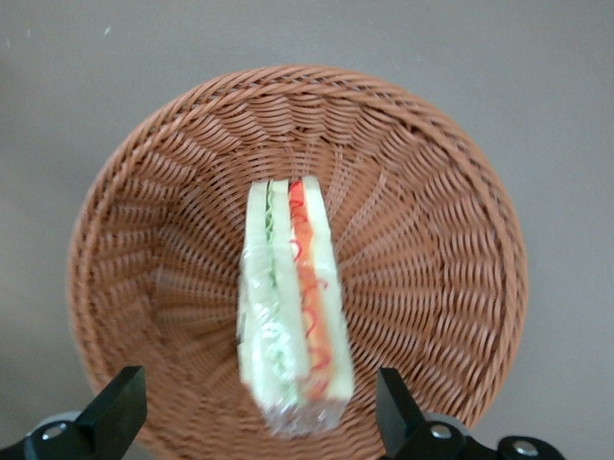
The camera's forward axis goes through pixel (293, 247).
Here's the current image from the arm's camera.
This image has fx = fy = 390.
**I need the 3D location of the sandwich in the camera's coordinate frame (x right, y down, z forward). What is it in cm?**
[0.0, 3.1, 20.1]

